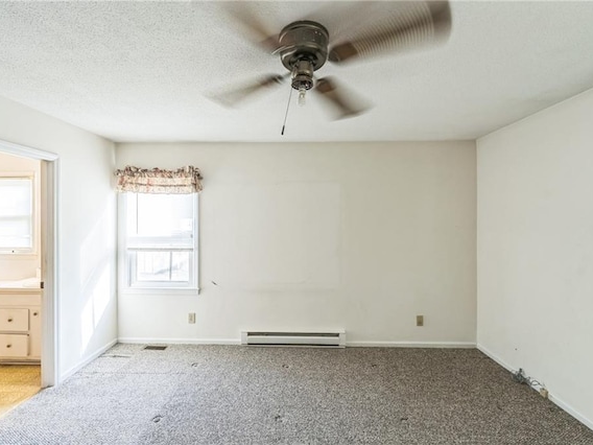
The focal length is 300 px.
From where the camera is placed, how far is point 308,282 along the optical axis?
138 inches

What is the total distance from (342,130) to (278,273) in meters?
1.76

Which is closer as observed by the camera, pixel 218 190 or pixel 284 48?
pixel 284 48

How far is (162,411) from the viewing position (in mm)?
2241

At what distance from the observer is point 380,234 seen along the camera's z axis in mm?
3488

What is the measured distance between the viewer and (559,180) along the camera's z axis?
7.87 feet

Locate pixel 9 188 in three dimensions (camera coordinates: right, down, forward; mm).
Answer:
(-3385, -400, 3380)

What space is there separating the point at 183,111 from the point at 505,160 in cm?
309

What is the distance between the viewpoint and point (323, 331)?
3477 millimetres

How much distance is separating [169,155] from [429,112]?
2818mm

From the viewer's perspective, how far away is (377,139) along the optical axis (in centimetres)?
338

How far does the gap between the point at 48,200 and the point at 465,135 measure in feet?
13.6

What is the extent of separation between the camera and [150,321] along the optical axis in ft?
11.5

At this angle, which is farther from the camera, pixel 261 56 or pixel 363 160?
pixel 363 160

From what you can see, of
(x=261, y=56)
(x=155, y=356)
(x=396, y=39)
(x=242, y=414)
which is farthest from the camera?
(x=155, y=356)

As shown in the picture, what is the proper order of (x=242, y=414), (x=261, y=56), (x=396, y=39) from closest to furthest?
(x=396, y=39)
(x=261, y=56)
(x=242, y=414)

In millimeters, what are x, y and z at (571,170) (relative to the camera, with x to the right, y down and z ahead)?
(2073, -390, 2292)

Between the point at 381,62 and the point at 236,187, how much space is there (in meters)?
2.21

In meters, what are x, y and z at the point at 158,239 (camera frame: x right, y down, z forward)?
(-1.69, 0.21, 3.55)

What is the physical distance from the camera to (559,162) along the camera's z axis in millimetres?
2399

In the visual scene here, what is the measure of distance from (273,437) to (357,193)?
249 centimetres

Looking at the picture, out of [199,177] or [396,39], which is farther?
[199,177]

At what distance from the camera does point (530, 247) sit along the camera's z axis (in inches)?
106
